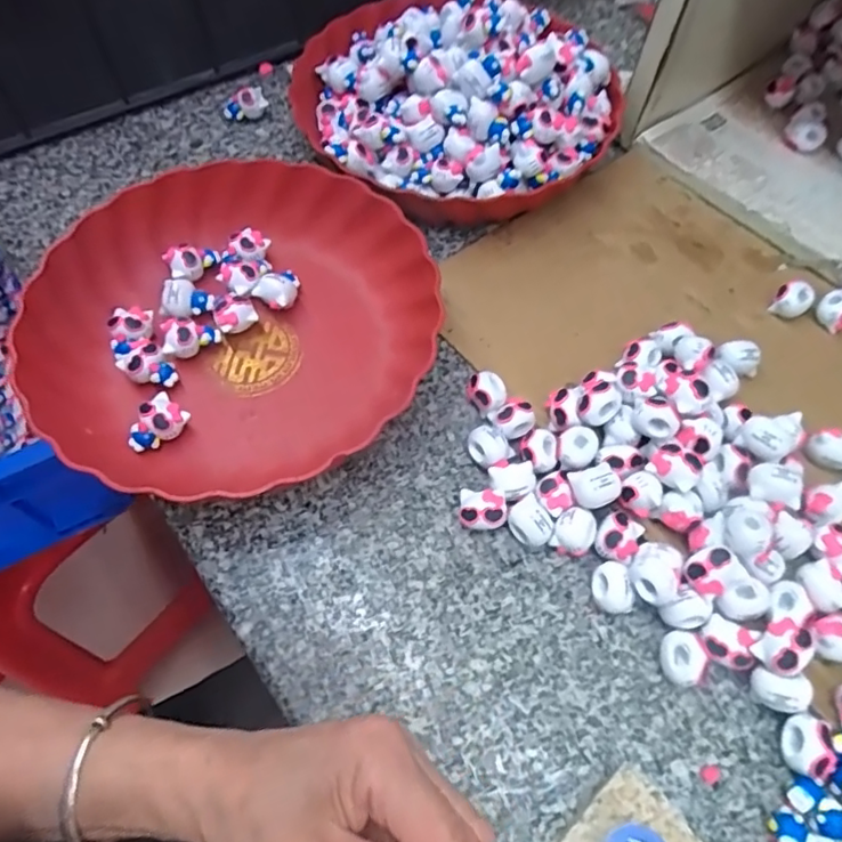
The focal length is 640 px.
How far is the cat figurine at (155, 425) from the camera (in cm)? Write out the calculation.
Endpoints: (176, 402), (133, 451)
Real size: about 3.8 cm
Size in pixels = sqrt((176 - 133)^2 + (451 - 402)^2) = 65 px
Depth = focal length * real size / size in pixels = 640 * 3.8 / 65 = 37.4 cm
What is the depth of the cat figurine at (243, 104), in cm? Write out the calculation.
Endpoints: (224, 104), (269, 104)
Real size: about 3.7 cm
Size in pixels = 269 - 224 = 45 px
Depth = focal length * real size / size in pixels = 640 * 3.7 / 45 = 52.6 cm
